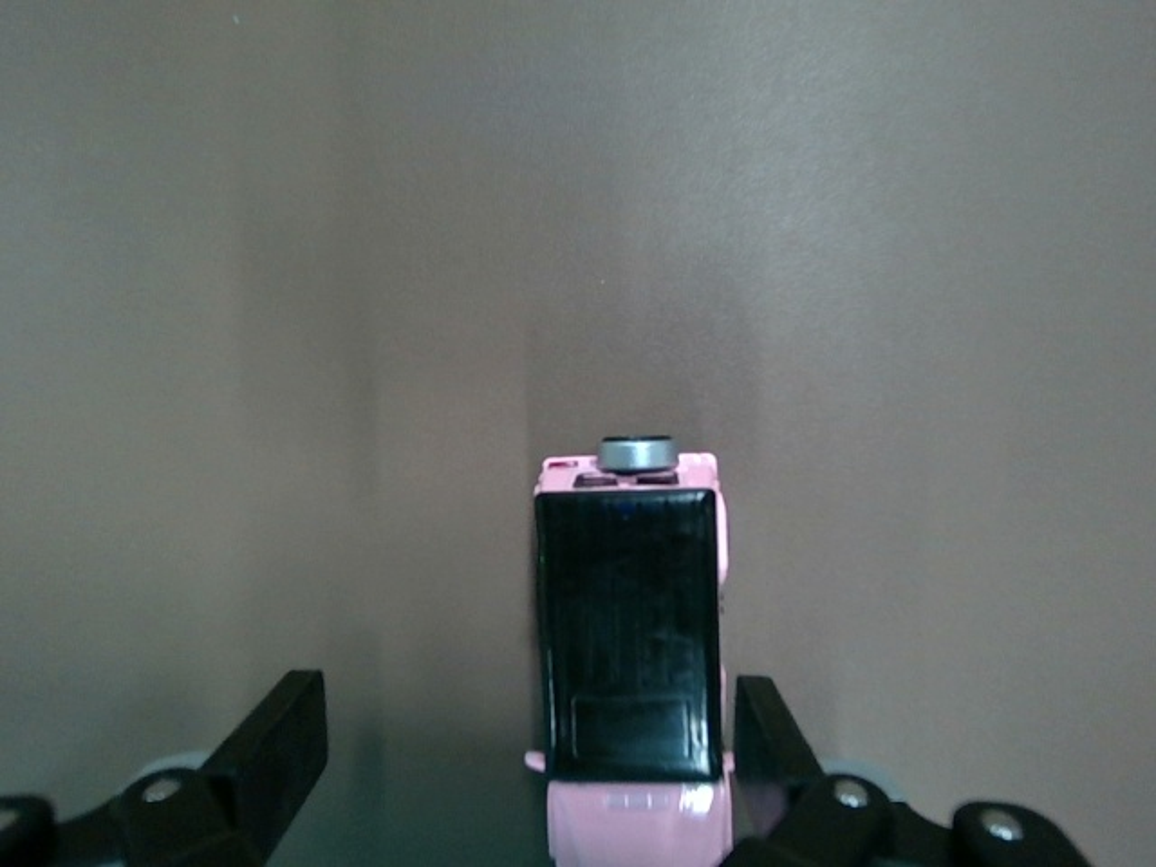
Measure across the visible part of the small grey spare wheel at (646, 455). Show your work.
True span ≈ 1.9 cm
Edge pixels: (598, 457), (676, 454)
Span in pixels = √((676 − 598)² + (457 − 454)²) = 78 px
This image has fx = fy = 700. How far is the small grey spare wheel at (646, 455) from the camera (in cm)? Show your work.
Distance from the camera = focal length × true span ÷ span in pixels = 700 × 1.9 ÷ 78 = 17.1 cm
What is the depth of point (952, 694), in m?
0.20
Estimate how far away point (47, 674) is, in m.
0.23
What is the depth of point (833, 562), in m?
0.21
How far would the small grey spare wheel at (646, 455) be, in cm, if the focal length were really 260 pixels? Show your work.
Distance from the camera = focal length × true span ÷ span in pixels = 260 × 1.9 ÷ 78 = 6.3 cm
